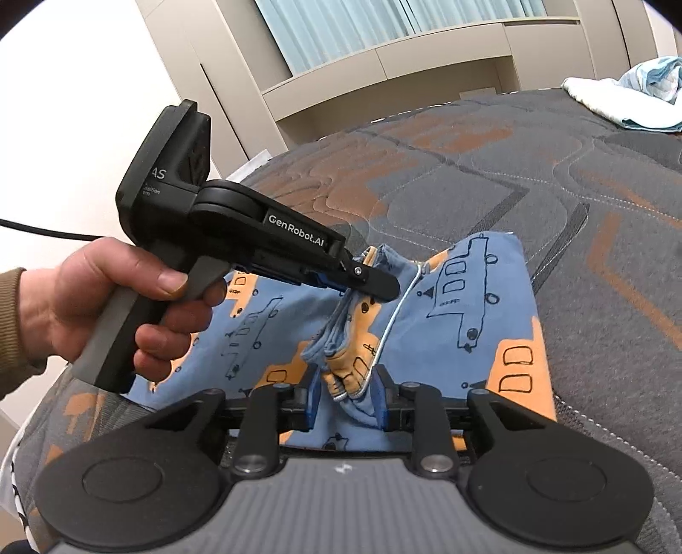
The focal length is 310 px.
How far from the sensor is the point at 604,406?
11.2 centimetres

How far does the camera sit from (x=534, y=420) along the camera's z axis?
67 millimetres

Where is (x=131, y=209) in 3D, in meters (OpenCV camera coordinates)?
(-0.102, -0.042, 0.123)

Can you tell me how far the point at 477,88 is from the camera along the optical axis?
1.609 meters

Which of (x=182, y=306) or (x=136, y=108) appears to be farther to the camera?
(x=136, y=108)

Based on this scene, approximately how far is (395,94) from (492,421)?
2.199 metres

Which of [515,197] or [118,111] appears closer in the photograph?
[515,197]

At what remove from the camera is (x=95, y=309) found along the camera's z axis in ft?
0.474

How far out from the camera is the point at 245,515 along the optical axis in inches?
1.64

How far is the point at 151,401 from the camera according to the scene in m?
0.234

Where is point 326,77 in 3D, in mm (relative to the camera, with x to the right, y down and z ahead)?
(-88, -1220, 1442)

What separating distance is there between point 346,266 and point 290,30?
2.394 metres

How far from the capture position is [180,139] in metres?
0.137

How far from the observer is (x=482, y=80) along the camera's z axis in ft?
5.098

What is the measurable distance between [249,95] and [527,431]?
82.82 inches

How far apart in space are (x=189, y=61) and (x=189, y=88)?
0.677 feet

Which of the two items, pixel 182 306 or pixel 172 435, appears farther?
pixel 182 306

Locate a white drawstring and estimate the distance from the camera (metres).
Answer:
(395, 315), 0.193 metres
